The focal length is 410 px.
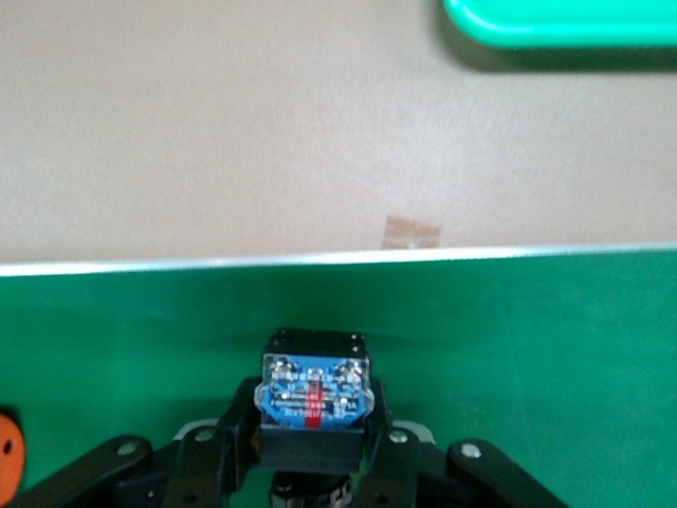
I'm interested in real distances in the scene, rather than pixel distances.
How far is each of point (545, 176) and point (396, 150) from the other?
0.08 metres

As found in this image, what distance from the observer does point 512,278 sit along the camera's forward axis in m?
0.14

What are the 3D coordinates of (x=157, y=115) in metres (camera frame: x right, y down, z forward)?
(-0.100, -0.076, 0.221)

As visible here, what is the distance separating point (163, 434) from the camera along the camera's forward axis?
15.6cm

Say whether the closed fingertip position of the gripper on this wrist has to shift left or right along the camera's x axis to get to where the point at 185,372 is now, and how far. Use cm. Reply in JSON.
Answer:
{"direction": "left", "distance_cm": 4.8}

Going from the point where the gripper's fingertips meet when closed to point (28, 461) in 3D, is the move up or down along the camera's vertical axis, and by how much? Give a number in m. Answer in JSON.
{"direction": "down", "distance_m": 0.021}

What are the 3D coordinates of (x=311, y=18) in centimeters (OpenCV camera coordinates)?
(-1.5, -12.3, 21.2)

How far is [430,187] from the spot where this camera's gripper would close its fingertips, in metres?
0.12

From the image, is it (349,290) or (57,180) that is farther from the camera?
(57,180)

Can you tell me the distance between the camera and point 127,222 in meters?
0.23

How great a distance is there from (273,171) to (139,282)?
0.310 ft

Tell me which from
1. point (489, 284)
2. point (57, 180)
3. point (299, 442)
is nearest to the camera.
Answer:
point (299, 442)

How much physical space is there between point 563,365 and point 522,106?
0.13 meters

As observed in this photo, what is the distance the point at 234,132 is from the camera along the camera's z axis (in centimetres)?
21.9

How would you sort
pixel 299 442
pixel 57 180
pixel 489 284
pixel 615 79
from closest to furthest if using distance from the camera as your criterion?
pixel 299 442
pixel 489 284
pixel 615 79
pixel 57 180

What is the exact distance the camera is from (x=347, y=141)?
0.706 ft

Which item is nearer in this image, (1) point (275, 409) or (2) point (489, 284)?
(1) point (275, 409)

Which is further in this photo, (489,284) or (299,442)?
(489,284)

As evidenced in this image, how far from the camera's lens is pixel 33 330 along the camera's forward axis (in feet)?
0.51

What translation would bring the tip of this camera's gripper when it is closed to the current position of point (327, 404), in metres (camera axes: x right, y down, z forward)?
(0.007, -0.015, -0.042)

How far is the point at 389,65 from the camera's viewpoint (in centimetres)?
21.1

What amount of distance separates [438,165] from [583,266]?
9.3 cm

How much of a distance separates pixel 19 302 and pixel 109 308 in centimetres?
3.6

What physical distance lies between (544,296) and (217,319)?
0.389ft

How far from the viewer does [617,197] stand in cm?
20.8

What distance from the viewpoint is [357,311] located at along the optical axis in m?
0.15

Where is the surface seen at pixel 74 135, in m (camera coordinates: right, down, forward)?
(-0.148, -0.066, 0.225)
